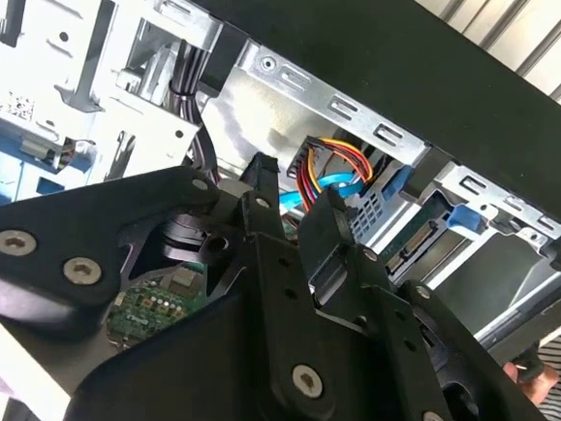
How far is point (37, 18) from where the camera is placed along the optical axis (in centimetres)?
13.5

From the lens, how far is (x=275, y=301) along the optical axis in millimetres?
77

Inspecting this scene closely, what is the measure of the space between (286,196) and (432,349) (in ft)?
0.65

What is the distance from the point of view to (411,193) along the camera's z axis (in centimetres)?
16.9

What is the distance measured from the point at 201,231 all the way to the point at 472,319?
21.2 cm

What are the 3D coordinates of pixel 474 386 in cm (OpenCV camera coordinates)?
(4.7, 4.2, 9.3)

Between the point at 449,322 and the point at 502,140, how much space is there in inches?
3.24

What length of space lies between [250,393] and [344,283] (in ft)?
0.18

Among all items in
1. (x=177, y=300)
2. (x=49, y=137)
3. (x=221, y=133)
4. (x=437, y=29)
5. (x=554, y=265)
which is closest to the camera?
(x=437, y=29)

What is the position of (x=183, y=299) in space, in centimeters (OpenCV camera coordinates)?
(-10.6, 9.7, 41.4)

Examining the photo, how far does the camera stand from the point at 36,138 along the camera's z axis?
16.0 cm

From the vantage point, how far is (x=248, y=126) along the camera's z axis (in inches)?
12.98

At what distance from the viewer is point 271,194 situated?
128 millimetres

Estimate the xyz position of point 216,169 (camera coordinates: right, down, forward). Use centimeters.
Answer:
(-3.7, -2.4, 22.0)

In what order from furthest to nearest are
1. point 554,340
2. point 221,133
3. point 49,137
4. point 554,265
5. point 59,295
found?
point 554,340
point 221,133
point 554,265
point 49,137
point 59,295

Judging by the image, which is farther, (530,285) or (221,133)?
(221,133)

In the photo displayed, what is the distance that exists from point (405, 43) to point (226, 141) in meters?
0.22

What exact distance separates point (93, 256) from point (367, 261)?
0.08m

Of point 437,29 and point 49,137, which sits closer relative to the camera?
point 437,29

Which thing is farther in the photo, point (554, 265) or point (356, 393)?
point (554, 265)

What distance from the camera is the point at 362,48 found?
0.13 metres

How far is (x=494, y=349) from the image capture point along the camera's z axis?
0.22 meters

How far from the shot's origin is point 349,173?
0.886 feet
